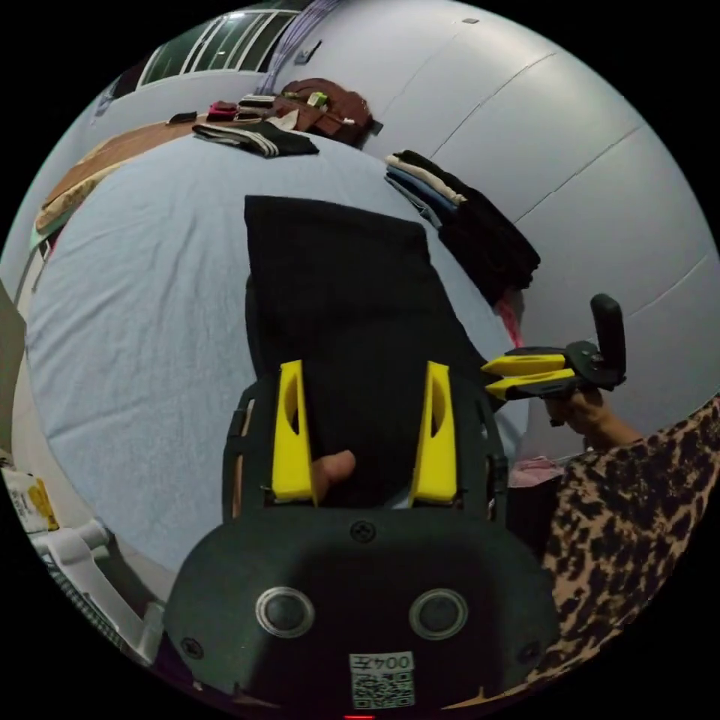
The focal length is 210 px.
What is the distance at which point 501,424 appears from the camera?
35.9cm

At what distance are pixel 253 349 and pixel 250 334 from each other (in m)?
0.02

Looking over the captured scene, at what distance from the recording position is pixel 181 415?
0.13 m

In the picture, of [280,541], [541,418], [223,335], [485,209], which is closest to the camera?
[280,541]

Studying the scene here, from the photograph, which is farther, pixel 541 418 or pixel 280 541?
pixel 541 418

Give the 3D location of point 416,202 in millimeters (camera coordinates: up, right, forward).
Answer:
(536, 172, 547)

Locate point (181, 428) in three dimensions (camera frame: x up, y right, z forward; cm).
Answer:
(-5.0, -15.0, 13.1)

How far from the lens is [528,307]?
70.0 centimetres

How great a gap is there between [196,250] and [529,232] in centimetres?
102.4

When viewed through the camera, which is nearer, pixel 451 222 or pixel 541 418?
pixel 451 222

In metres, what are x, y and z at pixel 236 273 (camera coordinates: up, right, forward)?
(0.109, -0.146, 0.203)

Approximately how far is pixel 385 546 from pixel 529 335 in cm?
100.1

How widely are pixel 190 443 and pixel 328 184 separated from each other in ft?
1.80

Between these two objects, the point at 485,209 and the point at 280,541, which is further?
the point at 485,209

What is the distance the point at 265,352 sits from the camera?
18.5 cm

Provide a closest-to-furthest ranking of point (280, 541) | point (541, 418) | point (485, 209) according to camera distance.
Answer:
point (280, 541) → point (485, 209) → point (541, 418)

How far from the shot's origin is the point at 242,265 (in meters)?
0.21

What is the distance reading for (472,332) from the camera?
0.42 metres

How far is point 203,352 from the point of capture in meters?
0.16

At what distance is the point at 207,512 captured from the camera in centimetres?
11.7

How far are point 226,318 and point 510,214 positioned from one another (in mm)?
1022

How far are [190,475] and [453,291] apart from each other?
1.765 feet

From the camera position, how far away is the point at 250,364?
0.18 meters
